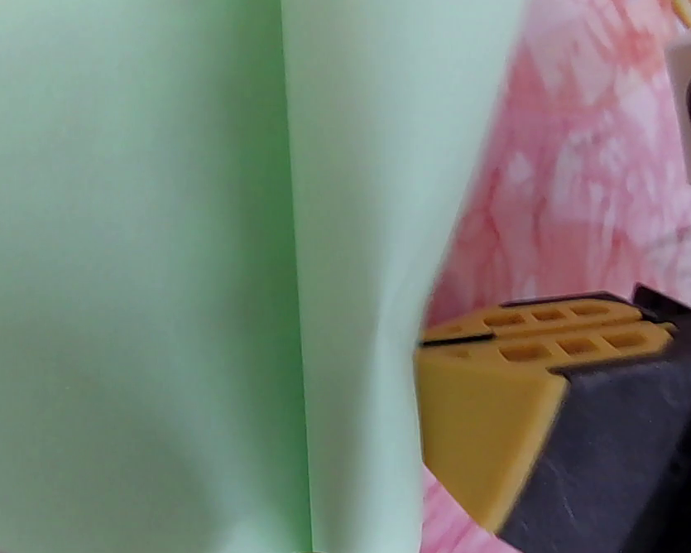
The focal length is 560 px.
- point (x=427, y=515) further from lens than point (x=35, y=466)
- Yes
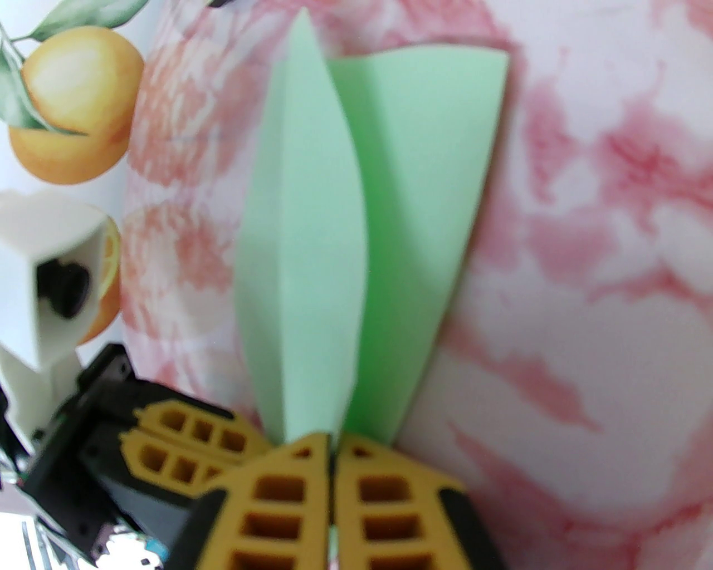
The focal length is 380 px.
- point (x=325, y=291) further from lens than point (x=278, y=33)
- No
